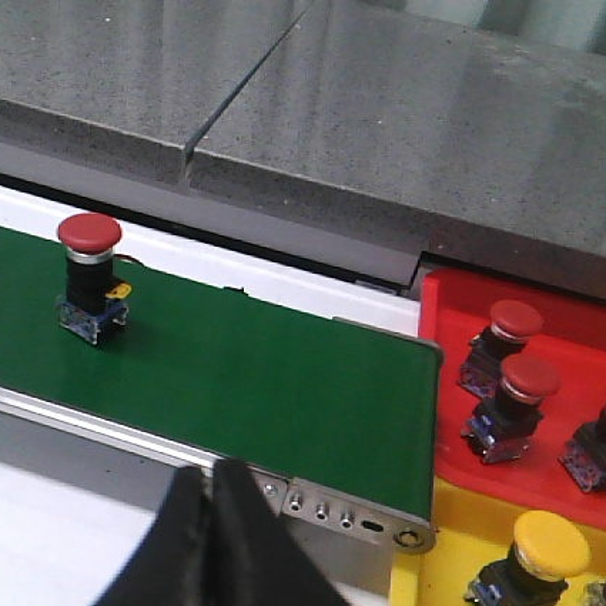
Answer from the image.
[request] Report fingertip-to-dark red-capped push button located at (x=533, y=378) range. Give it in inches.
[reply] 15.8 inches
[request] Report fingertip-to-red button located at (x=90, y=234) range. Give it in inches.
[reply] 12.4 inches
